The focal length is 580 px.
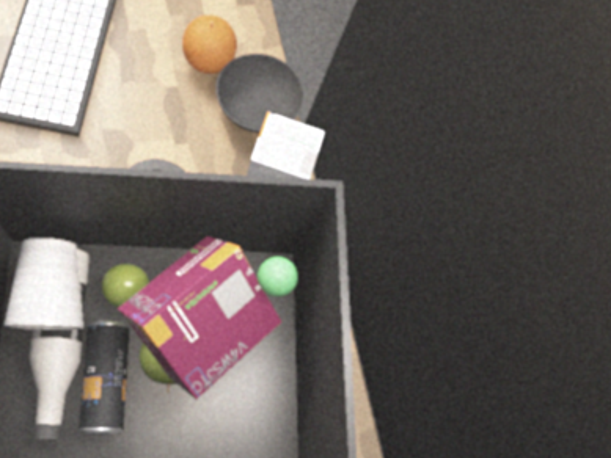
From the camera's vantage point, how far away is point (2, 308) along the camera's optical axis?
2.307 ft

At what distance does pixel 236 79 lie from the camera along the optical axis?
2.962 feet

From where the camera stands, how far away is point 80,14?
0.880 metres

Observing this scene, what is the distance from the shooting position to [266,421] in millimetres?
736

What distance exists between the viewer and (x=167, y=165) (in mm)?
814

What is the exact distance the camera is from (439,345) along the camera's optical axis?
1.282m

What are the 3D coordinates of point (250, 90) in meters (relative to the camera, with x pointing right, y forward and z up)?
(-0.086, 0.913, 0.213)

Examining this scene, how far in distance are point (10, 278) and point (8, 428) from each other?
0.636 feet

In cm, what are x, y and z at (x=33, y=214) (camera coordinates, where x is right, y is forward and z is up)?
(-32.3, 66.5, 1.9)

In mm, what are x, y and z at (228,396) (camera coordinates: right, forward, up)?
(-99, 736, -217)

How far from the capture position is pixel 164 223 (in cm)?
70.8

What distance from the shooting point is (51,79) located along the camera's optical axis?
32.66 inches

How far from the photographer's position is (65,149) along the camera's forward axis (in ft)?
2.666
